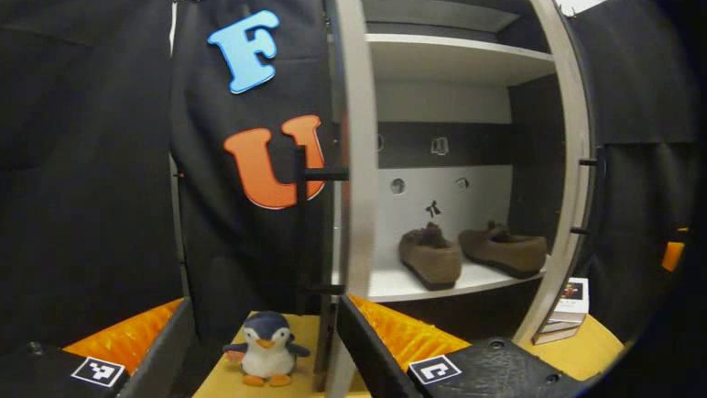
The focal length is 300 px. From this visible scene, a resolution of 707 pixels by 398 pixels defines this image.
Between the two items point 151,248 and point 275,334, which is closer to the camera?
point 275,334

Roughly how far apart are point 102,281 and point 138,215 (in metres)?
0.271

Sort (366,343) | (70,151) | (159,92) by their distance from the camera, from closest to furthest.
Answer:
(366,343), (70,151), (159,92)

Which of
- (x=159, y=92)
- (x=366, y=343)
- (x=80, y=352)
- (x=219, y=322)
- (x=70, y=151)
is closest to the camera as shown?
(x=80, y=352)

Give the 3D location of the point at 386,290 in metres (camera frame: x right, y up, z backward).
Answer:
(0.061, -0.170, -0.465)

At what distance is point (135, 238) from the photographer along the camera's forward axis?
70.1 centimetres

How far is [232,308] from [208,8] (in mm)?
1385

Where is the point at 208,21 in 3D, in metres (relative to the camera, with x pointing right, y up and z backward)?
(-0.506, 0.771, -0.817)

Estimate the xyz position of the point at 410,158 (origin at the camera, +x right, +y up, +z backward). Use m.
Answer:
(0.141, 0.107, -0.694)

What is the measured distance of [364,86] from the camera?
0.499ft

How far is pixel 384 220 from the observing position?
0.715 meters

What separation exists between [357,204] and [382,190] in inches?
21.29

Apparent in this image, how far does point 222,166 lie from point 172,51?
0.534 m

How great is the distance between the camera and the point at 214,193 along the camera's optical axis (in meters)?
0.927

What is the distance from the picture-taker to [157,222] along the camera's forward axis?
79.9 centimetres

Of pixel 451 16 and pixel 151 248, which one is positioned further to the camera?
pixel 151 248

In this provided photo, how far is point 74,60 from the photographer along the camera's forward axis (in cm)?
38.4

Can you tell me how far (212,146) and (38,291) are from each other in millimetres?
770

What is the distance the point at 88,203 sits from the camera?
51.3 cm

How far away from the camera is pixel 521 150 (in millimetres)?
672

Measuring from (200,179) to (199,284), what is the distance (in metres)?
0.491

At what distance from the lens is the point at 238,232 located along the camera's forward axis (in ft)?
3.164

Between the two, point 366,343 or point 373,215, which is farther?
point 373,215
